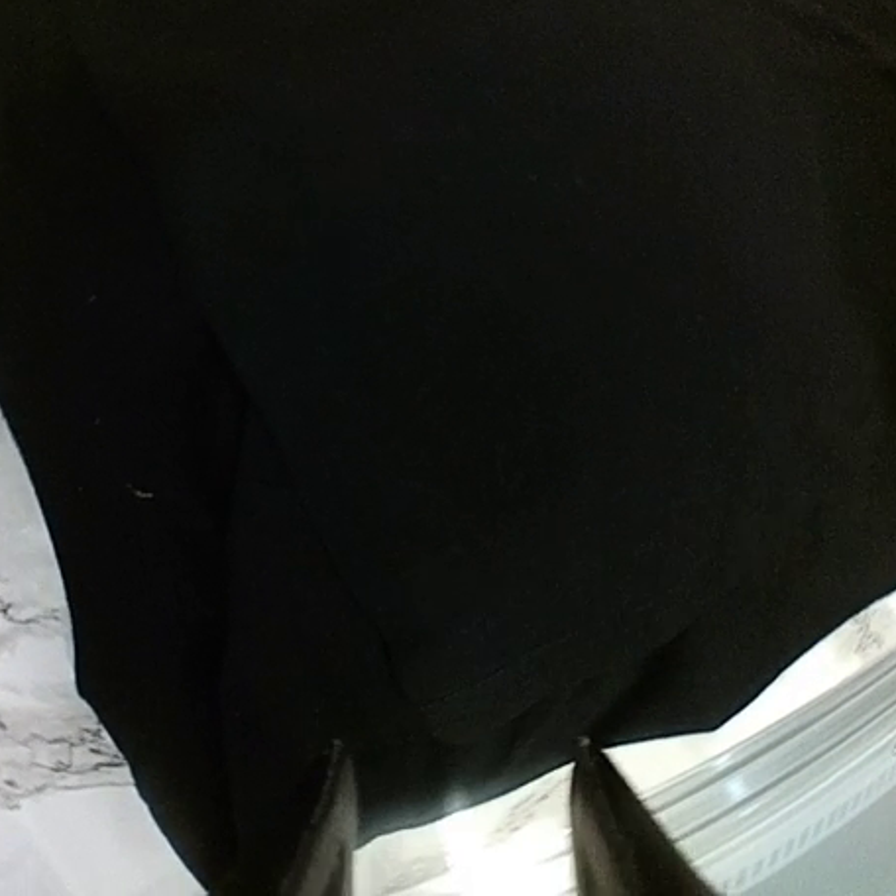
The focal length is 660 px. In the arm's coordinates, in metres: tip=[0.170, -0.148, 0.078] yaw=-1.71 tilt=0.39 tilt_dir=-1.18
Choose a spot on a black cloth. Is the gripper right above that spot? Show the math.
Black cloth: pixel (468, 331)
Going straight down, the gripper lands at: (371, 605)
Gap right in the picture ≈ 0.027 m
Gap up in the picture ≈ 0.061 m
Picture right, in the arm's axes = (cos(yaw), sin(yaw)) = (cos(-1.71), sin(-1.71)) = (-0.139, -0.990)
Picture up, in the arm's axes = (-sin(yaw), cos(yaw)) = (0.990, -0.139)
Move = gap right × picture right + gap up × picture up = 0.027 × (-0.139, -0.990) + 0.061 × (0.990, -0.139) = (0.057, -0.035) m
New position = tip + move = (0.170, -0.148) + (0.057, -0.035) = (0.227, -0.183) m
Distance to move = √(0.057² + (-0.035)²) = 0.067 m
Lined up (within 0.02 m)? 0.067 ≥ 0.02, so no
